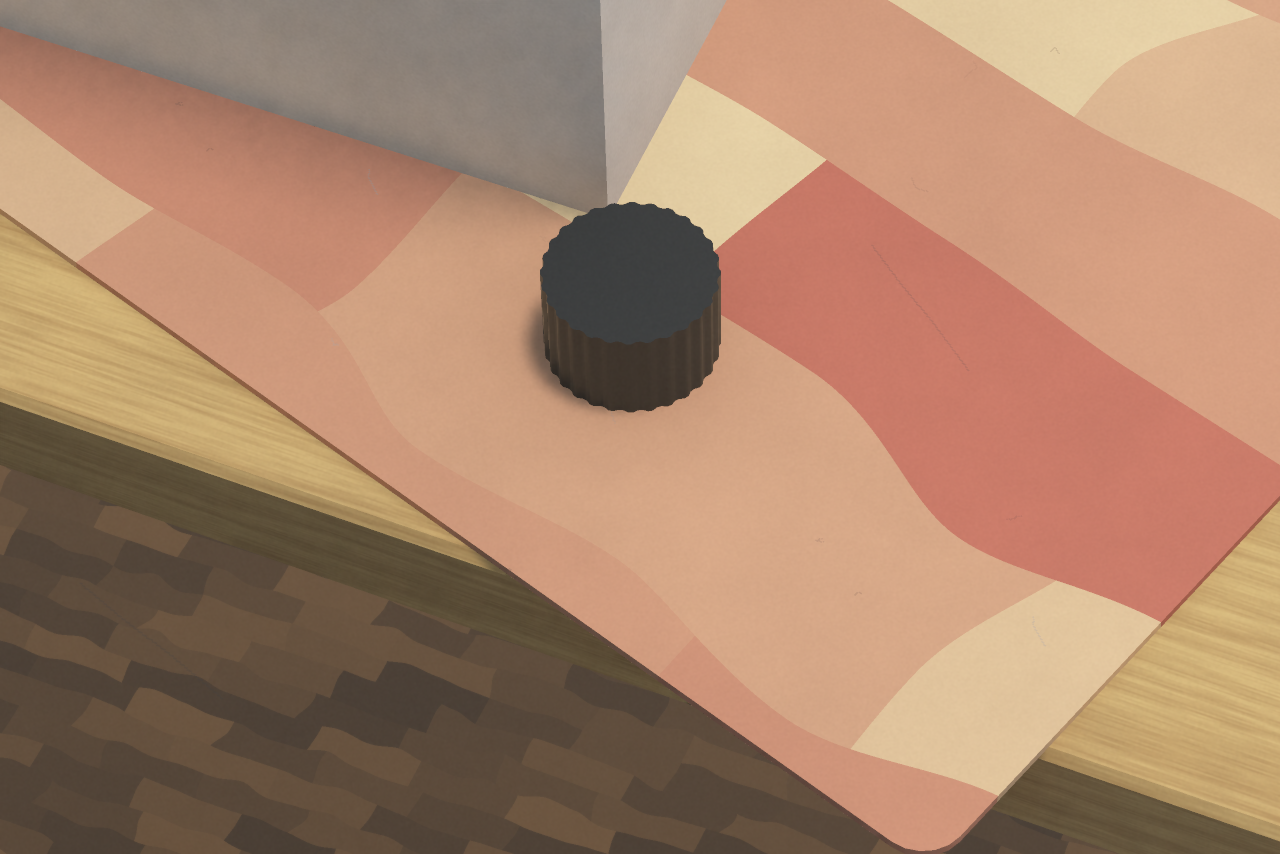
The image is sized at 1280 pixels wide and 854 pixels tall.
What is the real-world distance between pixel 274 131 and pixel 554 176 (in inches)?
2.51

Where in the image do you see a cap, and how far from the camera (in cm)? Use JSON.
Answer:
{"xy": [631, 306], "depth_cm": 88.8}

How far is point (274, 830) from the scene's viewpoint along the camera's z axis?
179.7 centimetres

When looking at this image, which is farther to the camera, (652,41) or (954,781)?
(652,41)

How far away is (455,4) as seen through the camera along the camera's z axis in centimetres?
89.5

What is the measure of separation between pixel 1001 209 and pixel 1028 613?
0.331 feet

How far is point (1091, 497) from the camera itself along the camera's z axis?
88.7 centimetres

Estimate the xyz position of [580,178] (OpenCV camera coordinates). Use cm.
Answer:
(-1.2, -5.1, 92.3)

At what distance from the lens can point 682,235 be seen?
89.8cm

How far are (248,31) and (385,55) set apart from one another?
32mm

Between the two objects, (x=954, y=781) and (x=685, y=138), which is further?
(x=685, y=138)

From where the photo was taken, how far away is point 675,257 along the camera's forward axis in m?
0.895

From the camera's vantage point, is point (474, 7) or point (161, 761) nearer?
point (474, 7)

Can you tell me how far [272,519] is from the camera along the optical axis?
903 millimetres

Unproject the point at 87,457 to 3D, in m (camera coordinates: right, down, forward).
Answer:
(-0.113, 0.006, 0.914)

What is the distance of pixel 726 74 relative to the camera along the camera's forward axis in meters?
0.953

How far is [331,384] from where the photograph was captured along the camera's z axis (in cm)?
90.6

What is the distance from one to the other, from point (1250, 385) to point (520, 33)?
0.163 metres
